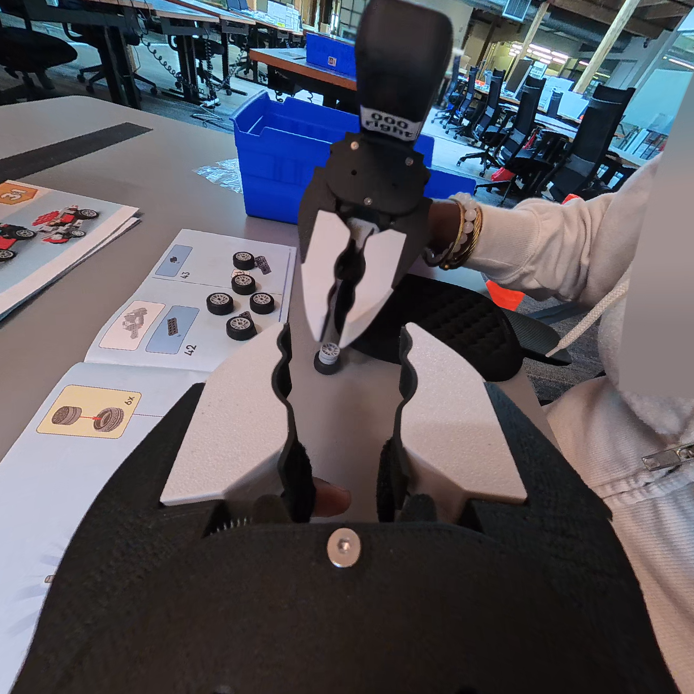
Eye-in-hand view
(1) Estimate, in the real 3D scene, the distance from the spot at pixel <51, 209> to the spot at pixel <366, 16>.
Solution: About 34.8 cm, straight-line.
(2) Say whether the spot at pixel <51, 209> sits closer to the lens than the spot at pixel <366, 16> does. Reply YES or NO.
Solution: NO
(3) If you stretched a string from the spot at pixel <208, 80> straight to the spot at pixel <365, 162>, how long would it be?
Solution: It's about 465.3 cm.
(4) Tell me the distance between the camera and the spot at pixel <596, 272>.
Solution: Estimated at 30.1 cm.
